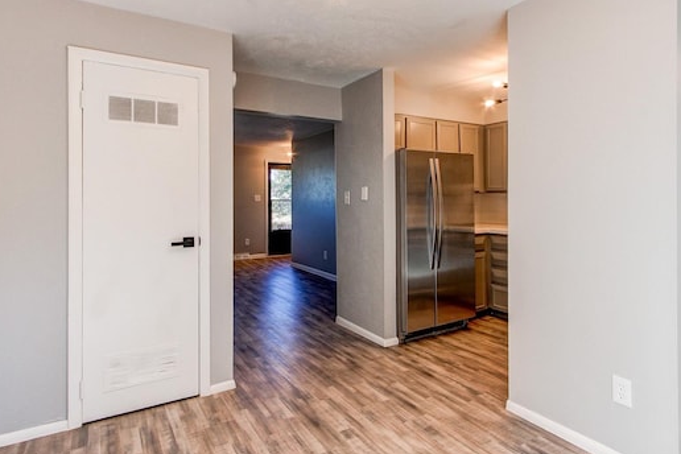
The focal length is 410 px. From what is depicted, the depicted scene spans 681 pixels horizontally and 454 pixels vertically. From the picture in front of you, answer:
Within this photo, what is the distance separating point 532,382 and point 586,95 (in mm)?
1621

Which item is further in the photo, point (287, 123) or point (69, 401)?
point (287, 123)

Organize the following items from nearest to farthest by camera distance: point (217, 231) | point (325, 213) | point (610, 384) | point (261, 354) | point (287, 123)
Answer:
point (610, 384) → point (217, 231) → point (261, 354) → point (287, 123) → point (325, 213)

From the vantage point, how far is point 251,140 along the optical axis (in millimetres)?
8118

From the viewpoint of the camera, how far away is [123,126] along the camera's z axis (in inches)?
99.6

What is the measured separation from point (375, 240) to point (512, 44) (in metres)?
2.00

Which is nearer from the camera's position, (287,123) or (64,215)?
(64,215)

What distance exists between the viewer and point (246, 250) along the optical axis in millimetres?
9438

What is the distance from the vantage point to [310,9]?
98.6 inches

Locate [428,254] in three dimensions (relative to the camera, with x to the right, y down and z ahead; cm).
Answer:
(82, 25, 384)

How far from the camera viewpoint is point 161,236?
2.65 m

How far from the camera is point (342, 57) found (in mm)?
3350

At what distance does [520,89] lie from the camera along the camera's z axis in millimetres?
2411

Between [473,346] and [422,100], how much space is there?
2.60 metres

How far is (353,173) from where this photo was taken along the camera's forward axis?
4136 millimetres

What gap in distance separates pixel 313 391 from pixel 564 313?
1.67 meters

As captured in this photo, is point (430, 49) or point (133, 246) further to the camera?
point (430, 49)

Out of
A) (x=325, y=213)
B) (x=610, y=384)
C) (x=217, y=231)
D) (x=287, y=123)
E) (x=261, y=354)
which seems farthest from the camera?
(x=325, y=213)

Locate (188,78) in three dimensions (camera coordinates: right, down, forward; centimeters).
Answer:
(-100, -98, 271)

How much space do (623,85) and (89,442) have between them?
3290 millimetres

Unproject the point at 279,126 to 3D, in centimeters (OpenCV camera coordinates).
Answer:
(-95, -158, 641)

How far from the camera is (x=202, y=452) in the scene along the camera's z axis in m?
2.18

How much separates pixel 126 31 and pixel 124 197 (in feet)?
3.35
